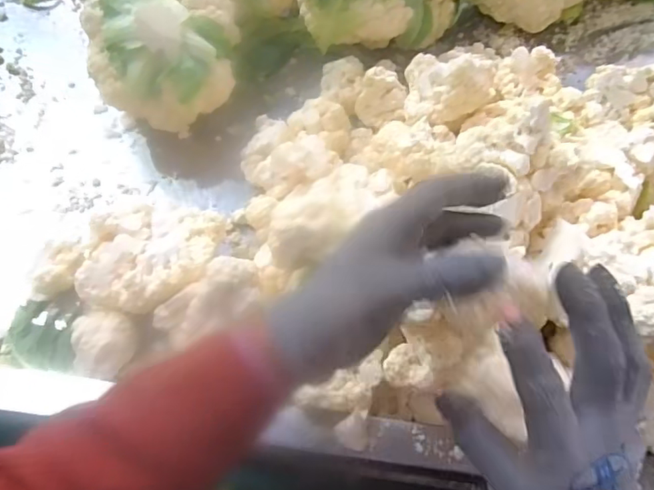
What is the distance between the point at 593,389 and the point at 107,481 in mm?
248

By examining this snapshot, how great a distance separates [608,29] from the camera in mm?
692

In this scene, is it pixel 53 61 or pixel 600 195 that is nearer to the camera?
pixel 600 195

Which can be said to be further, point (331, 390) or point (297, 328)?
point (331, 390)

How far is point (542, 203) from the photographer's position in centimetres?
40.2

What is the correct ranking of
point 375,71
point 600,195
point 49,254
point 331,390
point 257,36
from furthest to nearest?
point 257,36, point 375,71, point 49,254, point 600,195, point 331,390

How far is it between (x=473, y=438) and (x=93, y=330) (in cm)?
31.2

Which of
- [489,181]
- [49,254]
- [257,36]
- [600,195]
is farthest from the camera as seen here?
[257,36]

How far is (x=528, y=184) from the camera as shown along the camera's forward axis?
0.387 m

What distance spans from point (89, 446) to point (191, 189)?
1.138ft

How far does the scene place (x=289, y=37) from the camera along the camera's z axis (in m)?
0.664

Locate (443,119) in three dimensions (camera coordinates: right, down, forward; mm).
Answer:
(115, -124, 507)

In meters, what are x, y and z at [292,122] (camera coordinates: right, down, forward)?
(-0.038, -0.138, 0.579)

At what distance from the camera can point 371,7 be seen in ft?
1.854

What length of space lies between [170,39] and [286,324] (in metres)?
0.363

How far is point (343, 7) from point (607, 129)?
0.307 metres

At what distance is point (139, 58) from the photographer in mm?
518

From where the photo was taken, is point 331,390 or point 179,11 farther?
point 179,11

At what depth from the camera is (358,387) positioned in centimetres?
39.1

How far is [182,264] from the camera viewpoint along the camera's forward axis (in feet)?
1.504

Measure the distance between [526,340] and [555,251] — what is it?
6.51 inches

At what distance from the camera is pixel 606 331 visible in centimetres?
27.1

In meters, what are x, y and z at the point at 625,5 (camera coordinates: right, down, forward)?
(0.424, -0.340, 0.711)
